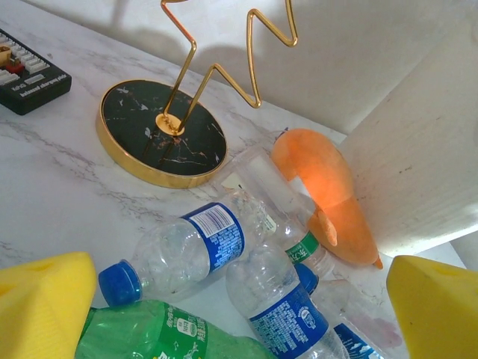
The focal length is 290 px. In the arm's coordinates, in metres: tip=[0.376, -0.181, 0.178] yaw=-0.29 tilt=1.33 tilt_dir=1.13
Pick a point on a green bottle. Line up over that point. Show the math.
Green bottle: pixel (148, 329)
Going straight down, the gripper lands at: (139, 346)
Offset right in the picture ≈ 0.003 m
Offset up in the picture ≈ 0.010 m
Picture right, in the arm's axes = (cos(yaw), sin(yaw)) = (cos(-0.29), sin(-0.29)) = (0.958, -0.286)
Picture up, in the arm's axes = (-sin(yaw), cos(yaw)) = (0.286, 0.958)
Move = offset right × picture right + offset up × picture up = 0.003 × (0.958, -0.286) + 0.010 × (0.286, 0.958) = (0.006, 0.009) m
New position = tip + move = (0.376, -0.181) + (0.006, 0.009) = (0.382, -0.172) m
Distance to move = √(0.006² + 0.009²) = 0.011 m
Lined up before the move (within 0.02 m)? 0.011 < 0.02, so yes
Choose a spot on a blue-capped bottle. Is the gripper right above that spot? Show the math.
Blue-capped bottle: pixel (191, 246)
Going straight down, the gripper lands at: (139, 346)
Offset right in the picture ≈ 0.024 m
Offset up in the picture ≈ 0.074 m
Picture right, in the arm's axes = (cos(yaw), sin(yaw)) = (cos(-0.29), sin(-0.29)) = (0.958, -0.286)
Picture up, in the arm's axes = (-sin(yaw), cos(yaw)) = (0.286, 0.958)
Move = offset right × picture right + offset up × picture up = 0.024 × (0.958, -0.286) + 0.074 × (0.286, 0.958) = (0.044, 0.064) m
New position = tip + move = (0.376, -0.181) + (0.044, 0.064) = (0.420, -0.117) m
Distance to move = √(0.044² + 0.064²) = 0.078 m
Lined up (within 0.02 m)? 0.078 ≥ 0.02, so no
